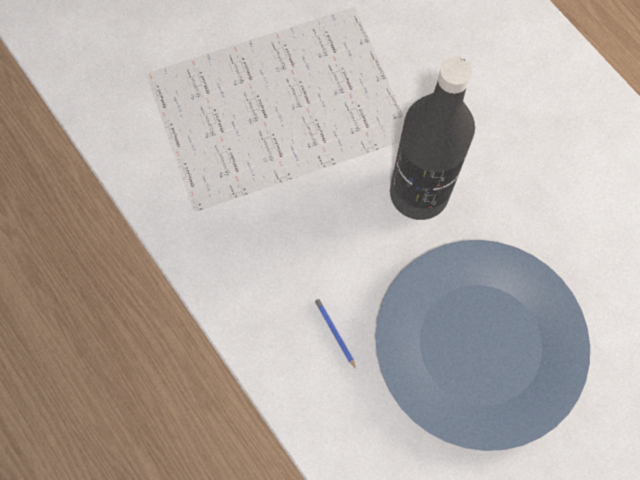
I'm curious how wide the plate is.
A: 15 centimetres B: 8 centimetres C: 43 centimetres D: 25 centimetres
Answer: D
Estimate the actual length of the sheet of paper.
A: 14 centimetres B: 29 centimetres
Answer: B
